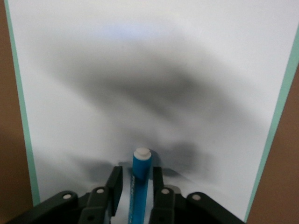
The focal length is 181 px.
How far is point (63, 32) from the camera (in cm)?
13.8
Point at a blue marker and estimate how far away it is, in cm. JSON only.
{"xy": [139, 184], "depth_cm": 15.9}
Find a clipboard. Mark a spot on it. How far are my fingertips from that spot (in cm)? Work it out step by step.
Where the fingertips would meet: at (138, 178), depth: about 16.4 cm
Clipboard: at (154, 70), depth: about 14.2 cm
Ahead = object depth - fingertip depth = 14.2 - 16.4 = -2.2 cm
Right of the fingertips: about 1.4 cm
Down from the fingertips: about -9.3 cm
Straight-line distance = sqrt(ahead^2 + right^2 + down^2) = sqrt((-2.2)^2 + 1.4^2 + (-9.3)^2) = 9.7 cm
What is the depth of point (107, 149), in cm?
16.5
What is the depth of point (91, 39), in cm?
13.8
